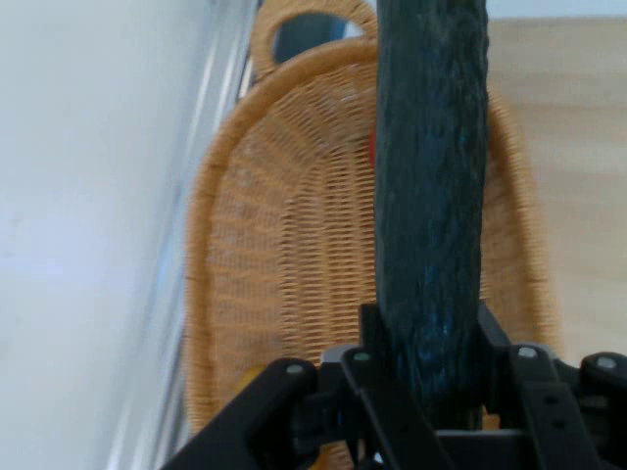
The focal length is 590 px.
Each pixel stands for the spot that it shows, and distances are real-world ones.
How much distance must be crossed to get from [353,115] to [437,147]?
360 mm

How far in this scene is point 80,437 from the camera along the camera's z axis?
0.610 m

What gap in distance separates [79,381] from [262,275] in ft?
0.777

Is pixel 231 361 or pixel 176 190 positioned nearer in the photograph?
pixel 231 361

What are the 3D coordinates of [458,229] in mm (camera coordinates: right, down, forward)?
(37, -1, 150)

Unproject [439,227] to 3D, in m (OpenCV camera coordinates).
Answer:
(0.031, -0.002, 0.149)

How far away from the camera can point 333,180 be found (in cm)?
50.2

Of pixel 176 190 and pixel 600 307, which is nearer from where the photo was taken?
pixel 600 307

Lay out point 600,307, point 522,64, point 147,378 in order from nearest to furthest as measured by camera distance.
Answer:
point 600,307, point 522,64, point 147,378

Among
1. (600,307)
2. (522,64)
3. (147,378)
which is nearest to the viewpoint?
(600,307)

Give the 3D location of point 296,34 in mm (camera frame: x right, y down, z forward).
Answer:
(-17, -187, 556)

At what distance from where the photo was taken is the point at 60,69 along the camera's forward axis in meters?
0.551

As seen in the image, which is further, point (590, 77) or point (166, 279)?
point (166, 279)

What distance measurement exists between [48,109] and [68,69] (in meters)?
0.044

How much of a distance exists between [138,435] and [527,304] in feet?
1.268

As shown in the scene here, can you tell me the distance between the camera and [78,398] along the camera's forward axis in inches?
23.38

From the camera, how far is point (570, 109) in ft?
1.384

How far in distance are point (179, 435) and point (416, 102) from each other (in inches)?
18.57

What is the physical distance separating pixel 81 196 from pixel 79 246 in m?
0.051

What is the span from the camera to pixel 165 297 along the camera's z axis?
59.8 cm

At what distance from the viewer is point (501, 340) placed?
0.481 ft

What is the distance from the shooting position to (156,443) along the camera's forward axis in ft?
1.801

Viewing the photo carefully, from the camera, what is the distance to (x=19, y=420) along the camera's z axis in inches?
21.91
